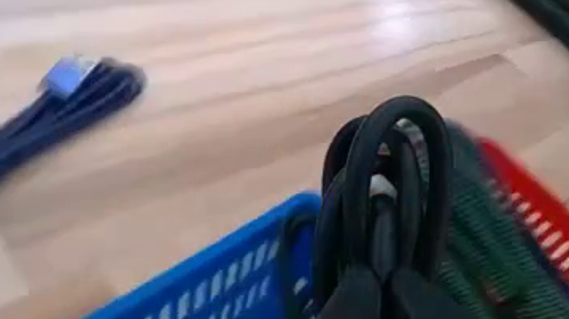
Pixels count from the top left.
<question>Find the distance between point (x=477, y=105) and the camera.
1. 74.9 centimetres 2. 40.6 centimetres 3. 22.0 centimetres</question>
<answer>2.</answer>
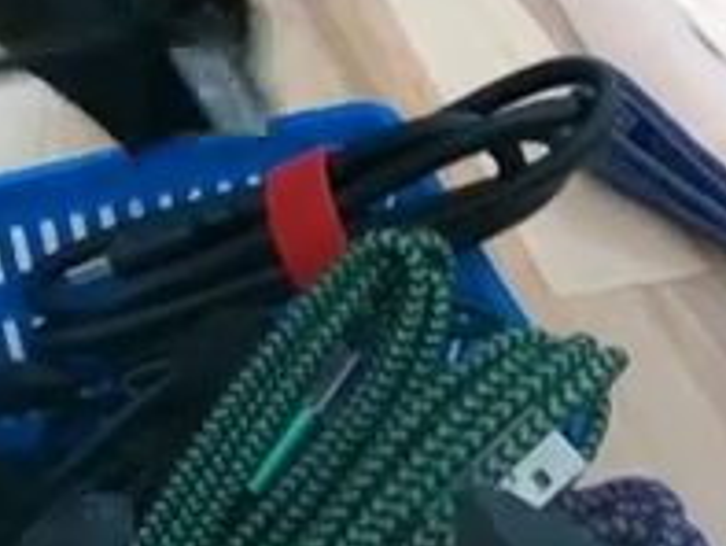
<question>Find the distance between point (x=152, y=267) and the camera.
1. 42.9 centimetres 2. 14.1 centimetres 3. 24.6 centimetres</question>
<answer>3.</answer>
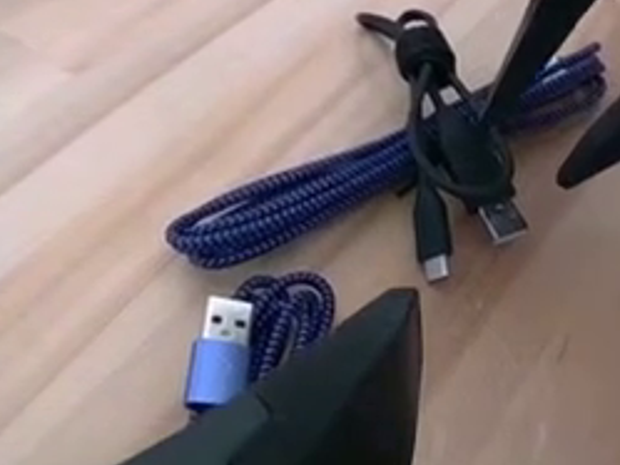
<question>Find the distance between point (x=551, y=152) and the camera.
1. 196.8 centimetres 2. 53.1 centimetres 3. 27.6 centimetres 4. 102.2 centimetres</question>
<answer>3.</answer>
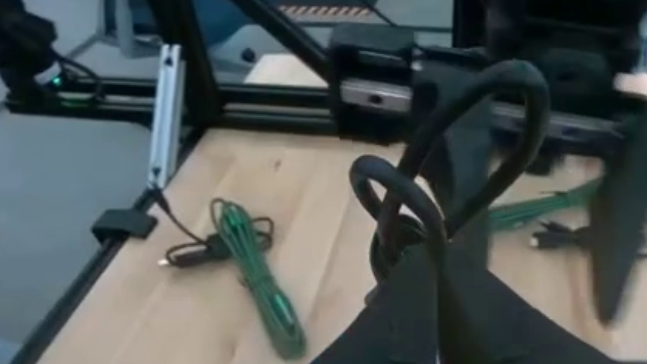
<question>Find the distance between point (x=84, y=74) and the camera.
1. 68.6 centimetres 2. 38.5 centimetres 3. 122.4 centimetres</question>
<answer>1.</answer>
